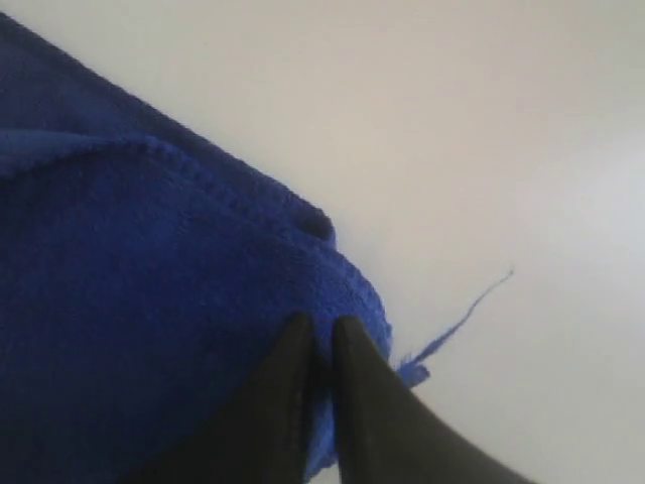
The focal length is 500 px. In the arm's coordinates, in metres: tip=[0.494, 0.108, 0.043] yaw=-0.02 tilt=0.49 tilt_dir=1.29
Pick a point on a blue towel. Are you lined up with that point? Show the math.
Blue towel: pixel (157, 259)
Where the gripper would land: (302, 335)
Offset right in the image ≈ -0.042 m
Offset up in the image ≈ 0.022 m
Image right, in the arm's axes = (cos(yaw), sin(yaw)) = (cos(-0.02), sin(-0.02)) = (1.000, -0.020)
Image up, in the arm's axes = (-sin(yaw), cos(yaw)) = (0.020, 1.000)
Move = offset right * image right + offset up * image up = -0.042 * (1.000, -0.020) + 0.022 * (0.020, 1.000) = (-0.042, 0.023) m
Goal = tip + move = (0.494, 0.108) + (-0.042, 0.023) = (0.452, 0.131) m
Distance to move = sqrt((-0.042)^2 + 0.023^2) = 0.048 m
Lined up (within 0.02 m)? 0.048 >= 0.02, so no
